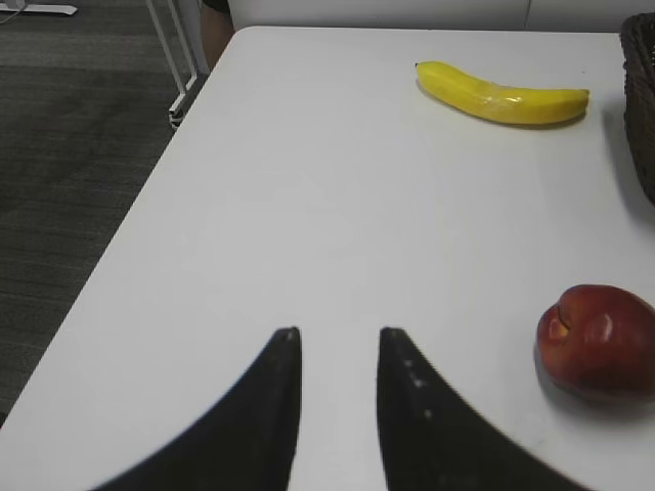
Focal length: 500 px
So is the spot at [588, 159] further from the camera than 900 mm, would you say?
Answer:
No.
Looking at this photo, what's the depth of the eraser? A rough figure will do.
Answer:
The camera can't see the eraser from here.
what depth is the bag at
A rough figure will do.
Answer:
I can't spot any bag.
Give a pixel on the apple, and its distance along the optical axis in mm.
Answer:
[598, 339], 277 mm
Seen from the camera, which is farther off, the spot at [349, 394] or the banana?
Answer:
The banana lies farther out.
